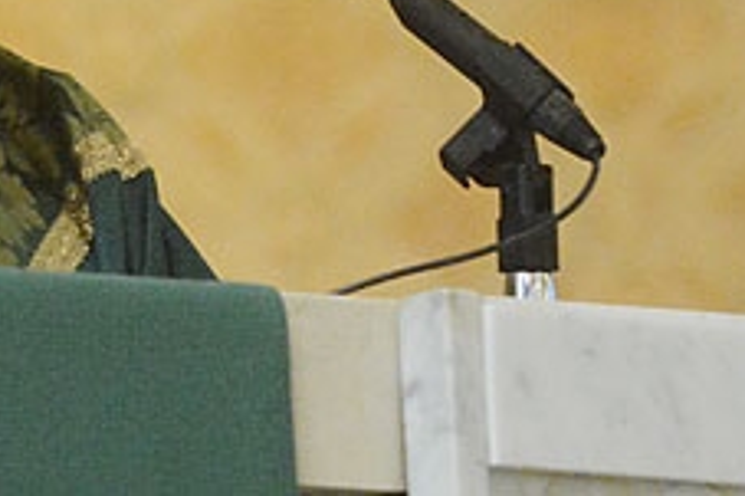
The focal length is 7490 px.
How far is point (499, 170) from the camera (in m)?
5.973
